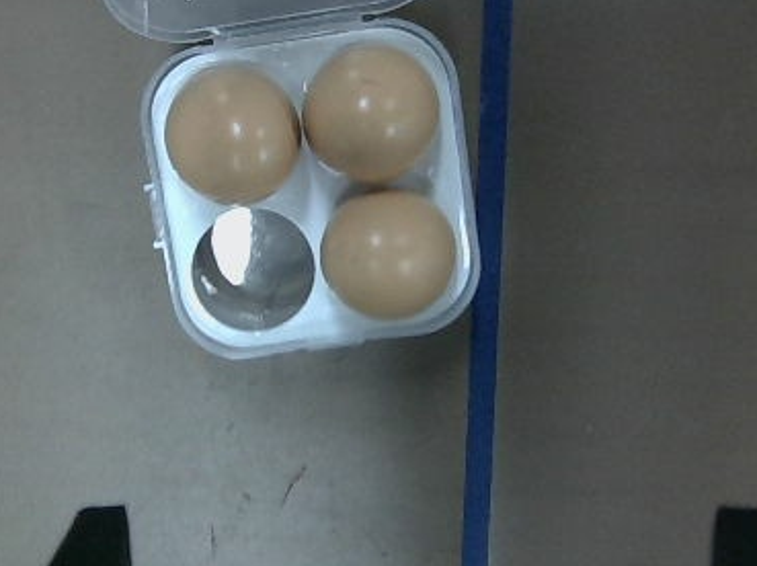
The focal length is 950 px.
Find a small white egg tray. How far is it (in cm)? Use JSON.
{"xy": [290, 58], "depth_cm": 30.2}
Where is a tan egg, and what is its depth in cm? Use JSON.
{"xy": [230, 124], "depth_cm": 28.1}
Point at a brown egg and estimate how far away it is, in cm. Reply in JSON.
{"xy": [386, 247], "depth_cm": 28.6}
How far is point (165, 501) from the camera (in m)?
0.360
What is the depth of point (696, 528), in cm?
35.8
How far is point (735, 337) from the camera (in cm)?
34.7
